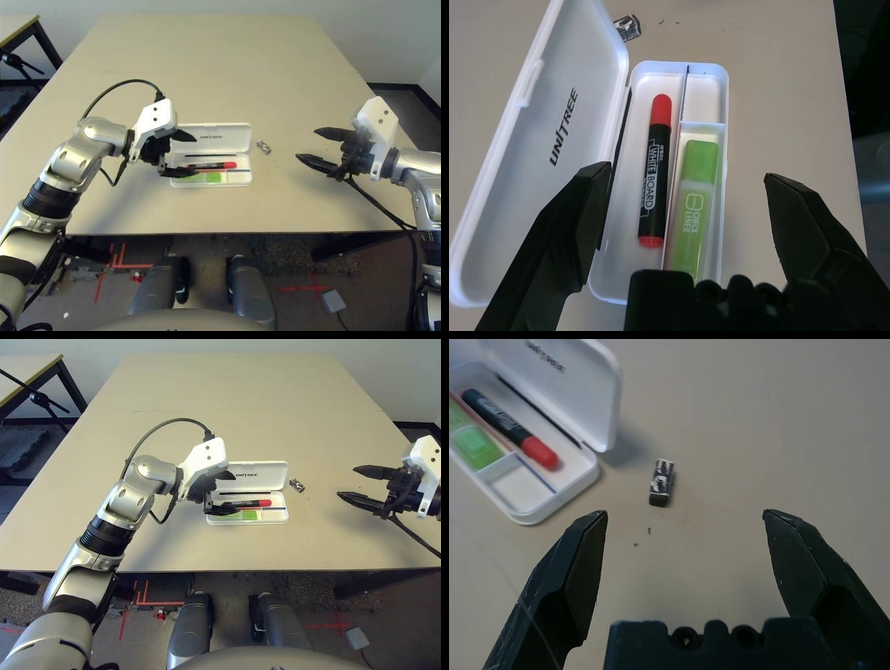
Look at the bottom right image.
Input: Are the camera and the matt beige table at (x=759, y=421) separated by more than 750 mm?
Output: nope
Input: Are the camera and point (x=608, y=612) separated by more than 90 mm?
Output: yep
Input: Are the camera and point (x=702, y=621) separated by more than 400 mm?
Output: nope
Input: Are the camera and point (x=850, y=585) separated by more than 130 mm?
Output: nope
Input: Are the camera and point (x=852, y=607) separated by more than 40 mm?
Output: yep
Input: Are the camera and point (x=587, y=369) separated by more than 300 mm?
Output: nope
